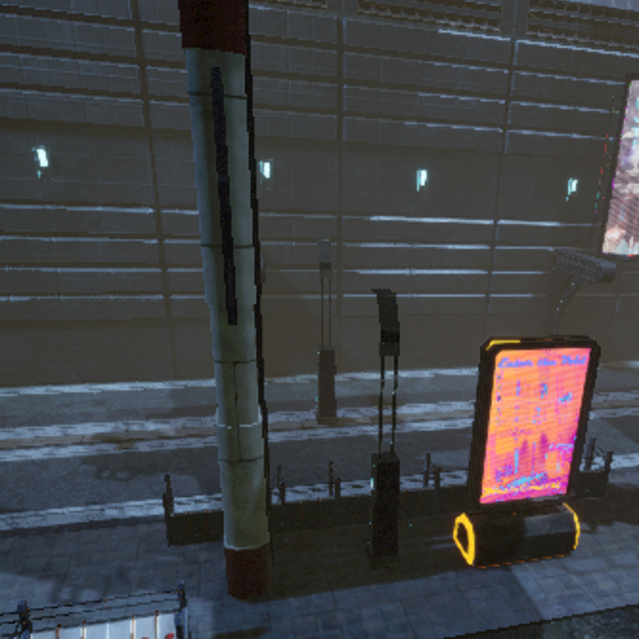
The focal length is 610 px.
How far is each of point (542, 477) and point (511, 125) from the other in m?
13.9

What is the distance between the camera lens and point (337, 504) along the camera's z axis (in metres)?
13.6

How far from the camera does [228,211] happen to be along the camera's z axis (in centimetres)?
949

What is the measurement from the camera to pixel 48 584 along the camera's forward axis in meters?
12.2

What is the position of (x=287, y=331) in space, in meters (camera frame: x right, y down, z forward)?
(-1.02, 0.63, 23.74)

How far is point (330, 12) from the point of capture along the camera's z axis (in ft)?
71.2

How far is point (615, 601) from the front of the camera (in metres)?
10.7

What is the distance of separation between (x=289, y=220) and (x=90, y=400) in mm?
8972

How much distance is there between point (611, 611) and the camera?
10556 millimetres

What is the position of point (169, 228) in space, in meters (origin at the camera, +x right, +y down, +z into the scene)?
(-4.70, -2.76, 22.17)

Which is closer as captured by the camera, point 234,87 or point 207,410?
point 234,87

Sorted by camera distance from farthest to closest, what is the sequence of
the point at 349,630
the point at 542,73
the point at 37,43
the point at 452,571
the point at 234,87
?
the point at 542,73 → the point at 37,43 → the point at 452,571 → the point at 349,630 → the point at 234,87

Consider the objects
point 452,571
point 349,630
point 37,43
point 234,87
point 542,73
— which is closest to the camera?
point 234,87

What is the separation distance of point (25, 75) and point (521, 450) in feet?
59.2

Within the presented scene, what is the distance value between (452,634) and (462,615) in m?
0.56

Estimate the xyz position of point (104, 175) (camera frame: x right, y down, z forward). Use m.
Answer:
(-6.48, -4.26, 21.78)

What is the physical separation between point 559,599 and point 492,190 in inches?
646

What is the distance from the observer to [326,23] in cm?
2134

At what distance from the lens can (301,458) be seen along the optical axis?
56.5ft

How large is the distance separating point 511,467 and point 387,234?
1087cm

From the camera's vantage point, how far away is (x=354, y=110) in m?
22.0

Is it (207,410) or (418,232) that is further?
(418,232)

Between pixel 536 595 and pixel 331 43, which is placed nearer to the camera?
pixel 536 595
